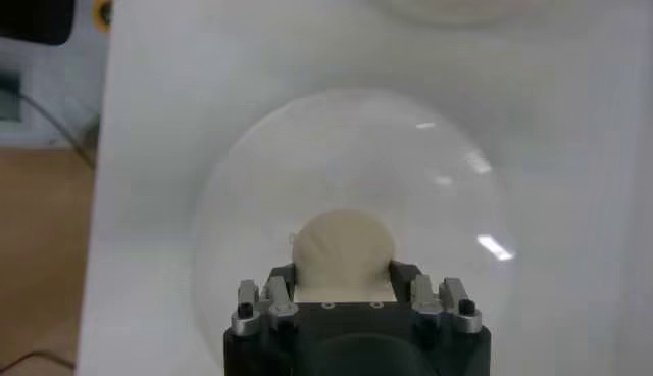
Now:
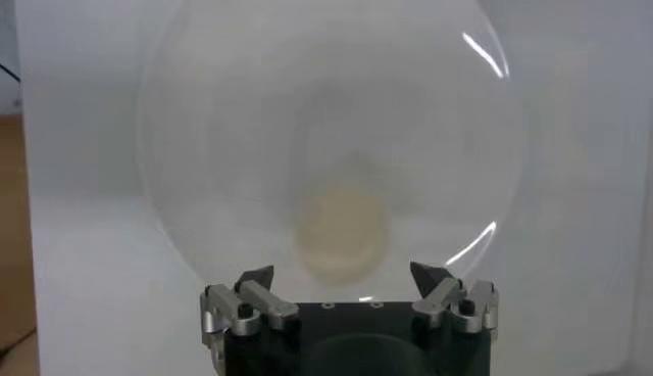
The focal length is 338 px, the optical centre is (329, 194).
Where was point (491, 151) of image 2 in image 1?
[494, 272]
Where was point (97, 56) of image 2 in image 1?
[165, 178]
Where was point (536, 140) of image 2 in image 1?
[534, 261]
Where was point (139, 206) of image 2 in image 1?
[183, 306]
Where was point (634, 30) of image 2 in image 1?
[623, 169]
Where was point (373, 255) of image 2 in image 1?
hidden
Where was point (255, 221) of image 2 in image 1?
hidden
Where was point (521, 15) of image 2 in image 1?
[527, 154]
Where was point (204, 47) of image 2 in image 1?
[255, 176]
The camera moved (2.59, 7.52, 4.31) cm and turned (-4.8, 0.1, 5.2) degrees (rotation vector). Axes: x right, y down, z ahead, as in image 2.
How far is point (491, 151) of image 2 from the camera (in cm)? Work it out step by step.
Same point in image 1: (494, 272)
Lens distortion: small
Without the rotation = (494, 272) rotated by (4.8, -0.1, -5.2) degrees = (496, 228)
Parallax in y = 228 - 151 = 77 px
Pixels from centre = 228 - 194 = 34 px
Depth = (focal length · move down - pixels from centre · move ahead) / parallax = (338 · 7.52 - 34 · 4.31) / 77 = (2541.76 - 146.54) / 77 = 2395.22 / 77 = 31.1 cm
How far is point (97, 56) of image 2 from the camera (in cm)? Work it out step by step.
Same point in image 1: (165, 178)
Lens distortion: small
Without the rotation = (165, 178) rotated by (4.8, -0.1, -5.2) degrees = (161, 165)
Parallax in y = 165 - 56 = 109 px
Pixels from centre = 165 - 194 = -29 px
Depth = (focal length · move down - pixels from centre · move ahead) / parallax = (338 · 7.52 - (-29) · 4.31) / 109 = (2541.76 - (-124.99)) / 109 = 2666.75 / 109 = 24.5 cm
